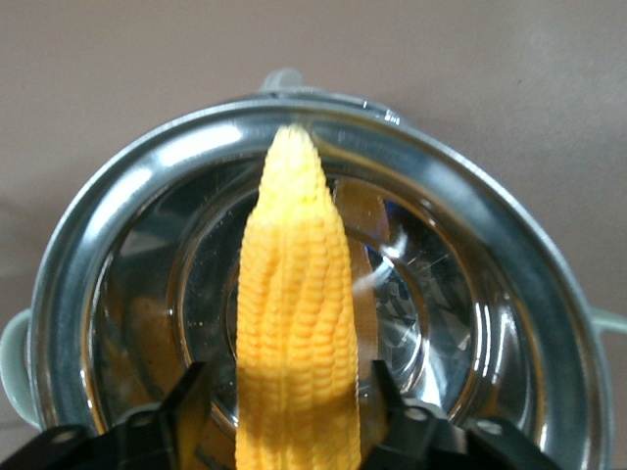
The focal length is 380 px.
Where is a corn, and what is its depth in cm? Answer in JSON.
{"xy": [297, 338], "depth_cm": 14.2}
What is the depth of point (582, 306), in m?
0.14
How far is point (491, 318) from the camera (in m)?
0.18
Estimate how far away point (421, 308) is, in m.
0.20
